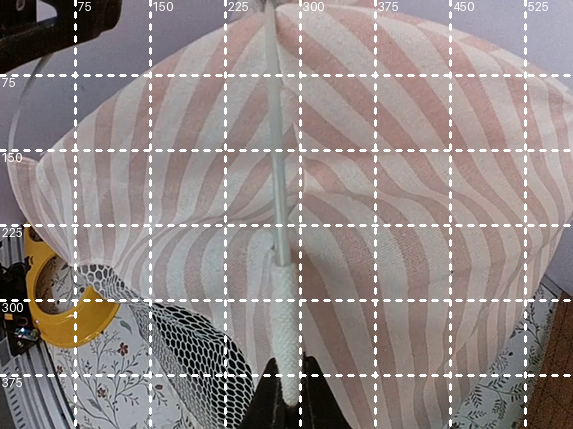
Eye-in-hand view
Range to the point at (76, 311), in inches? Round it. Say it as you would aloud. Fourteen inches
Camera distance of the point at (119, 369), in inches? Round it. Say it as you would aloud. Fourteen inches
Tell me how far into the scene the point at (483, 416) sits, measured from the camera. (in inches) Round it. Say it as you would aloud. Eleven inches
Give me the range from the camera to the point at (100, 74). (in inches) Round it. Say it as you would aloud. Nineteen inches
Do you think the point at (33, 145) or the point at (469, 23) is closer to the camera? The point at (469, 23)
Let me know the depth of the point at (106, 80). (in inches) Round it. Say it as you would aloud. Twenty inches
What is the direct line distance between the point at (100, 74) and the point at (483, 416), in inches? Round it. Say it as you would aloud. Thirty-four inches
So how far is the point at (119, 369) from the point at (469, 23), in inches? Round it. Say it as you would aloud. Twenty-eight inches
